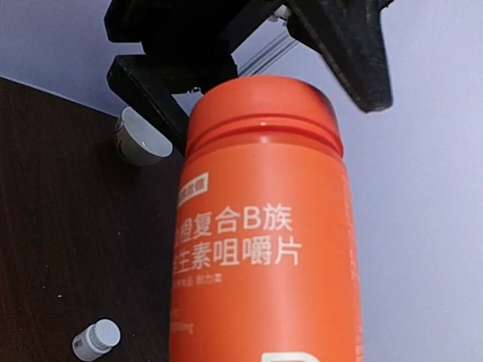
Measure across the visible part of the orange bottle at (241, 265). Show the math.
Real size ~ 4.5 cm
Edge pixels: (174, 265), (356, 265)
Size in pixels = 356 - 174 = 182 px
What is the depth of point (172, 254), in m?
0.54
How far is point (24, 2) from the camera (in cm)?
36.8
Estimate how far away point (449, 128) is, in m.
0.56
